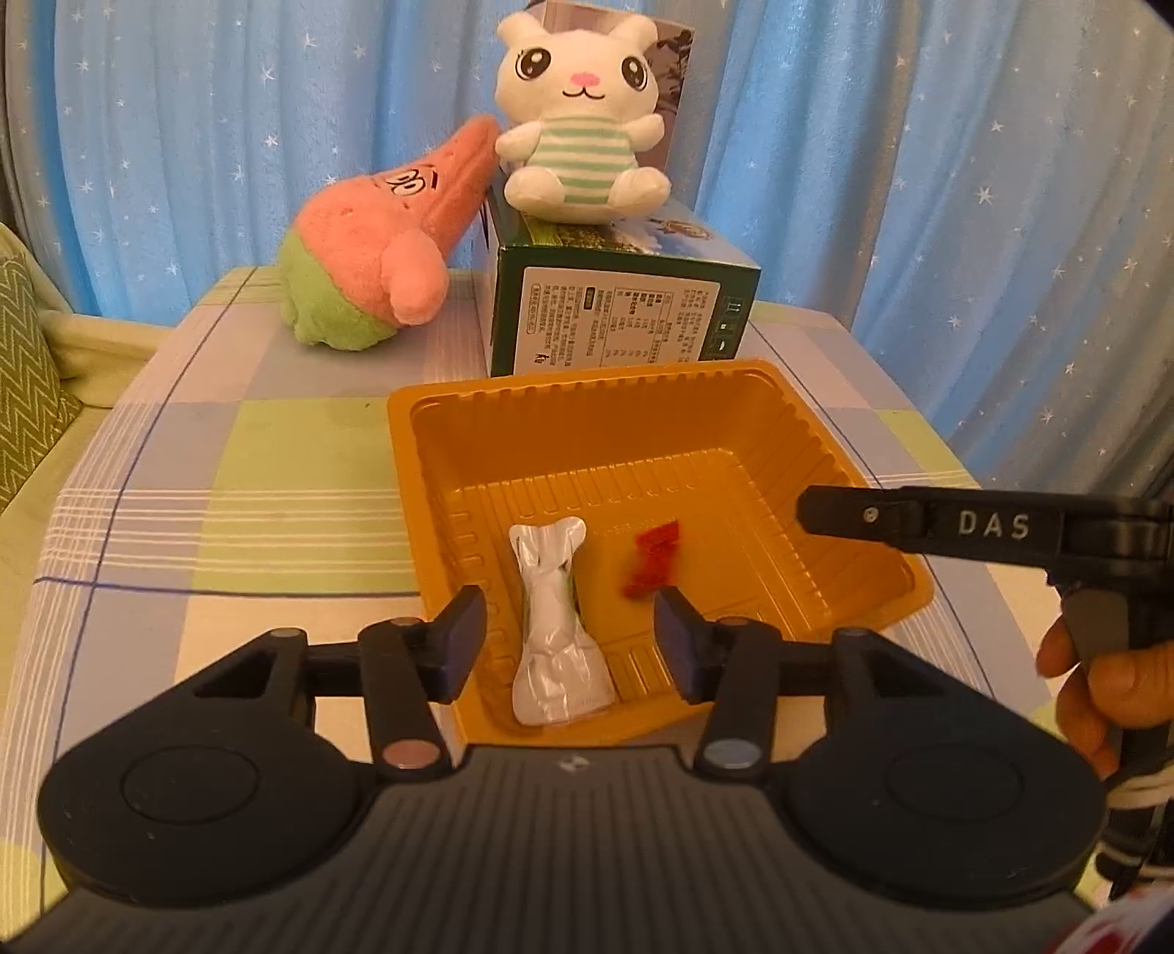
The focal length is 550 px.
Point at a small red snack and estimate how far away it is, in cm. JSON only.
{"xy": [652, 562], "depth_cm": 31.3}
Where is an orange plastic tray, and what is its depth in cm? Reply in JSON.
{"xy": [587, 383], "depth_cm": 33.5}
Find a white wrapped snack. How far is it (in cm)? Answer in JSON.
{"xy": [560, 638], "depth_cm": 25.7}
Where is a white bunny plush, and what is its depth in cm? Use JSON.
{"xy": [579, 132], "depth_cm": 33.3}
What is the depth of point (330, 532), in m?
0.31
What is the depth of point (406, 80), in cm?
57.5
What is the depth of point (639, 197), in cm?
35.1
